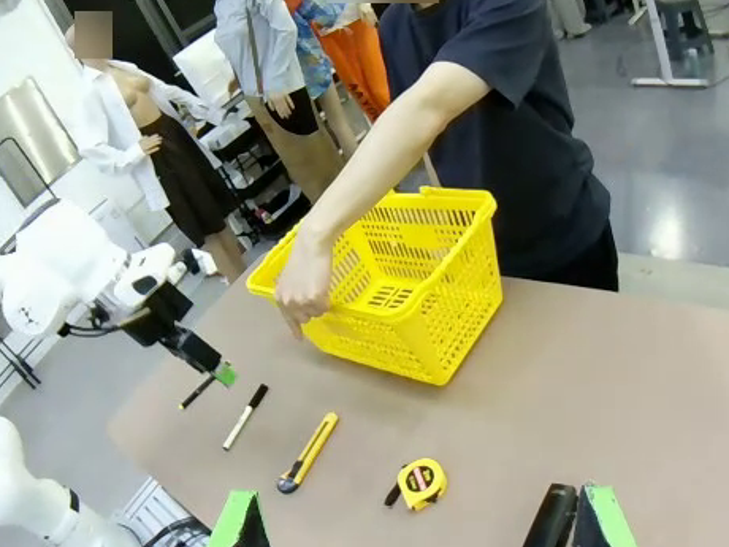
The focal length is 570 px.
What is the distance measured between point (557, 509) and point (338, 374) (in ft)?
1.527

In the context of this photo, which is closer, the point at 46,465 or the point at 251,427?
the point at 251,427

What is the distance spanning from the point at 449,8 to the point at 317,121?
5.146 feet

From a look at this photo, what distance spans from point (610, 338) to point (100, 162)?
218.1 cm

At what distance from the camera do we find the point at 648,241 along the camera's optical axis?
7.125 feet

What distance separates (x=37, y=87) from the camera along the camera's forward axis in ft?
11.783

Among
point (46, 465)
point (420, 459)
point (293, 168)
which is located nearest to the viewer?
point (420, 459)

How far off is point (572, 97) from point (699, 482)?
3400 millimetres

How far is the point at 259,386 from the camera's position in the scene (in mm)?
1007

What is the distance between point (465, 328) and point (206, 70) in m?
2.713

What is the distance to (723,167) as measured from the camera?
231.8 cm

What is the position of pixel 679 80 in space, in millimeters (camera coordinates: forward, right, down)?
(3046, 1910, -1242)

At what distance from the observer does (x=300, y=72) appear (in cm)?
223.5

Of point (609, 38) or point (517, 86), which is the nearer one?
point (517, 86)

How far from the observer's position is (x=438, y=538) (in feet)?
2.062

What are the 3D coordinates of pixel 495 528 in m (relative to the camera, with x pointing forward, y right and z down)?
(0.604, 0.149, 0.294)

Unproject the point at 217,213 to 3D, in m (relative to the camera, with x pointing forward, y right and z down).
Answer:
(2.565, -0.671, -0.280)

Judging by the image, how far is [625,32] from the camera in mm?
3994

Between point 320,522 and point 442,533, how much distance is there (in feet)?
0.594

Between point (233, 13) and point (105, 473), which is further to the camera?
point (105, 473)

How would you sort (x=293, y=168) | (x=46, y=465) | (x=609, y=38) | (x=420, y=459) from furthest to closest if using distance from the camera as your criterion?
(x=609, y=38) > (x=46, y=465) > (x=293, y=168) > (x=420, y=459)

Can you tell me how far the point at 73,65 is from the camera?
3757mm

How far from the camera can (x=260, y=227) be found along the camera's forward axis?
11.545 feet
